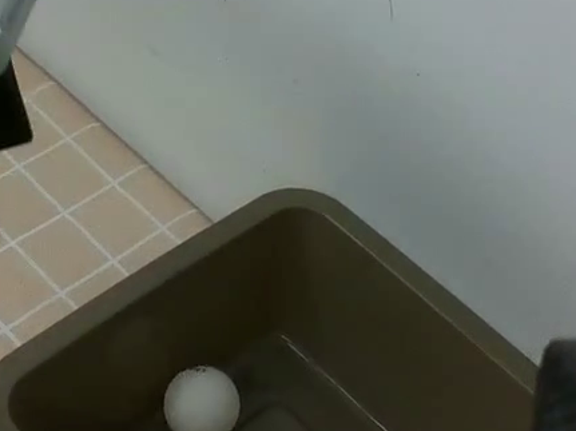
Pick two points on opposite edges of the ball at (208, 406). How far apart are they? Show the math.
Actual size ≈ 3.9 cm
Edge pixels: (163, 406), (238, 406)
Size in pixels = 238 - 163 = 75 px
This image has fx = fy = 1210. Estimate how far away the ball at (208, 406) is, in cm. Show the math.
Distance from the camera = focal length * actual size / size in pixels = 1210 * 3.9 / 75 = 62.9 cm
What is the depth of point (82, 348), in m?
0.587
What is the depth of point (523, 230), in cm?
56.4
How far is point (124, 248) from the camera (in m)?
0.738
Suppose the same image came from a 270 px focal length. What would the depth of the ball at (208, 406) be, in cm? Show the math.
Distance from the camera = focal length * actual size / size in pixels = 270 * 3.9 / 75 = 14.0 cm
